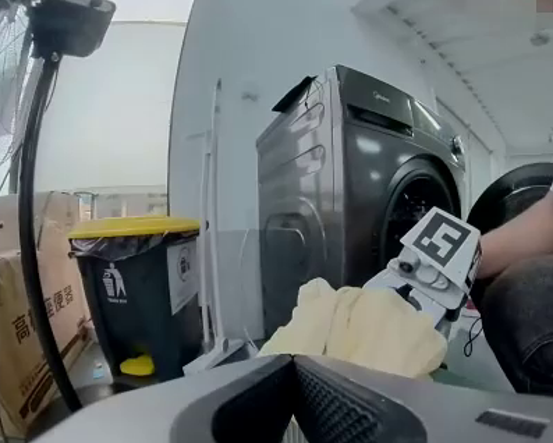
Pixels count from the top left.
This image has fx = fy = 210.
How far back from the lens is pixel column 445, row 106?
Approximately 222.6 cm
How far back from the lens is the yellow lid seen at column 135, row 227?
Approximately 49.8 cm
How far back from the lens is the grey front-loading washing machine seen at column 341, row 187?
Approximately 34.1 cm
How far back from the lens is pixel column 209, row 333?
Approximately 63.9 cm
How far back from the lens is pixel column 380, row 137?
Approximately 36.2 cm
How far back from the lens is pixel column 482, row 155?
Approximately 282.2 cm
